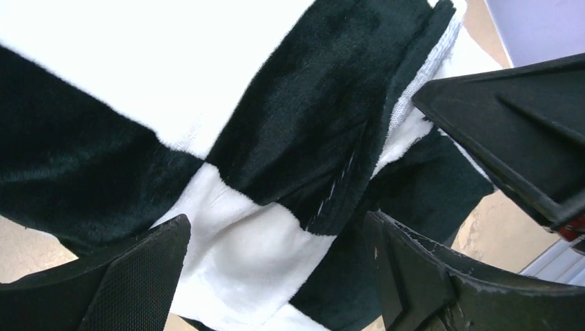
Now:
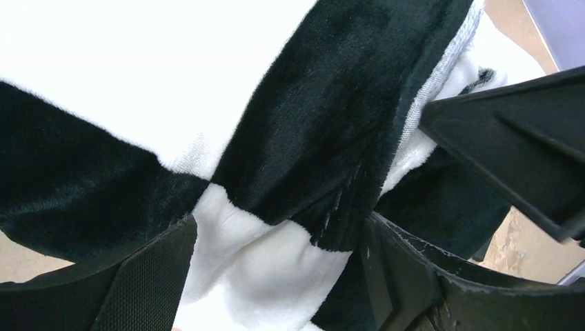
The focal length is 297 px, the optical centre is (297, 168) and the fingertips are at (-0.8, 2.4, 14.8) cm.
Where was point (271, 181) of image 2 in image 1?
[263, 163]
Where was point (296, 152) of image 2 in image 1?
[287, 138]
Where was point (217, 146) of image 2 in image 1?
[215, 127]
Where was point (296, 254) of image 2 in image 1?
[283, 236]
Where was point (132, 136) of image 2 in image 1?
[131, 112]
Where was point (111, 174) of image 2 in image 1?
[107, 147]
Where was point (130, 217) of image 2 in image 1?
[124, 191]
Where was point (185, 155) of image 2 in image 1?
[184, 134]
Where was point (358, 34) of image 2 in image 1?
[351, 34]
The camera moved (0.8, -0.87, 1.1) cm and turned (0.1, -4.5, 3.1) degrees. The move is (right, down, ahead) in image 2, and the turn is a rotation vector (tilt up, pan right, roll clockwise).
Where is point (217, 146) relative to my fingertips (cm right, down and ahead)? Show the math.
Same point in image 1: (215, 127)
Lens distortion: small
With the camera's turn undone = (215, 127) rotated by (-0.1, 4.5, -3.1) degrees = (238, 132)
Parallax in x = 238 − 217 = 21 px
Pixels from centre = 238 − 297 = -59 px
Depth = (focal length × move right − pixels from centre × move ahead) ÷ parallax = (297 × 0.8 − (-59) × 1.1) ÷ 21 = (237.6 − (-64.9)) ÷ 21 = 302.5 ÷ 21 = 14.4 cm
Right of the camera = (x − centre x) × depth ÷ focal length = (217 − 297) × 14.4 ÷ 297 = -3.9 cm
Down from the camera = (y − centre y) × depth ÷ focal length = (146 − 168) × 14.4 ÷ 297 = -1.1 cm
From the fingertips = (right, down, depth) − fingertips = (-3.9, -1.1, 14.4) − (-0.8, 2.4, 14.8) = (-3.1, -3.5, -0.4) cm
If I closed now, would that point be between the fingertips? no
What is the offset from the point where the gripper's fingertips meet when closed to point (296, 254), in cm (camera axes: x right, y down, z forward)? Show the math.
Same point in image 1: (283, 236)
Lens distortion: small, but the parallax is too slight for a reliable depth
Depth ≈ 15.3 cm
Right of the camera = (x − centre x) × depth ÷ focal length = (296 − 297) × 15.3 ÷ 297 = -0.1 cm
Down from the camera = (y − centre y) × depth ÷ focal length = (254 − 168) × 15.3 ÷ 297 = 4.4 cm
From the fingertips = (right, down, depth) − fingertips = (-0.1, 4.4, 15.3) − (-0.8, 2.4, 14.8) = (0.7, 2.0, 0.5) cm
If I closed now, would that point be between the fingertips? maybe
